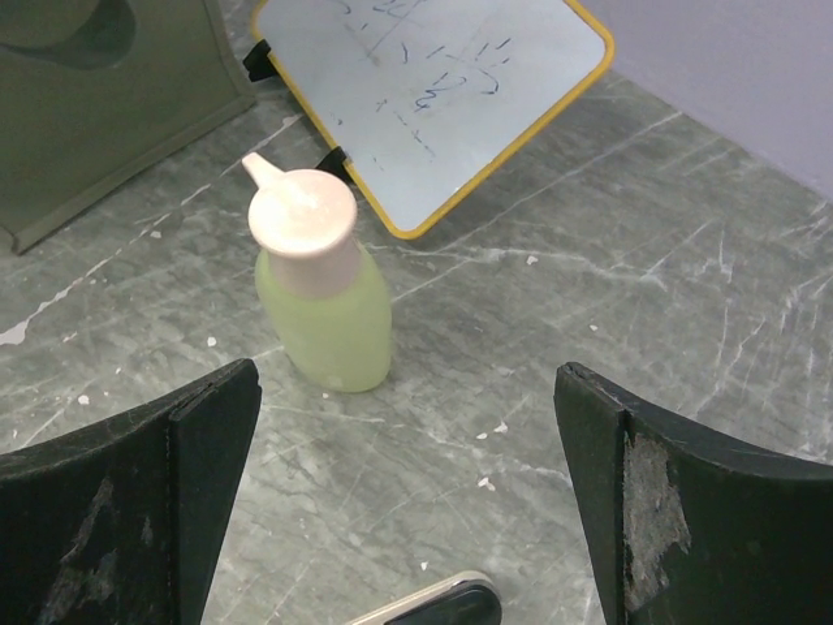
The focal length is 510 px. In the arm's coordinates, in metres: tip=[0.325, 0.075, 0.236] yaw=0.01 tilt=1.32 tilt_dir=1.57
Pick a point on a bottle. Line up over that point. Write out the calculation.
Bottle: pixel (322, 289)
Going straight down, the gripper lands at: (401, 472)
Gap right in the picture ≈ -0.042 m
Gap up in the picture ≈ 0.065 m
Picture right, in the arm's axes = (cos(yaw), sin(yaw)) = (cos(0.01), sin(0.01)) = (1.000, 0.010)
Picture up, in the arm's axes = (-sin(yaw), cos(yaw)) = (-0.010, 1.000)
Move = gap right × picture right + gap up × picture up = -0.042 × (1.000, 0.010) + 0.065 × (-0.010, 1.000) = (-0.043, 0.065) m
New position = tip + move = (0.325, 0.075) + (-0.043, 0.065) = (0.282, 0.140) m
Distance to move = √((-0.043)² + 0.065²) = 0.078 m
Lined up to begin with (within 0.02 m)? 0.078 ≥ 0.02, so no
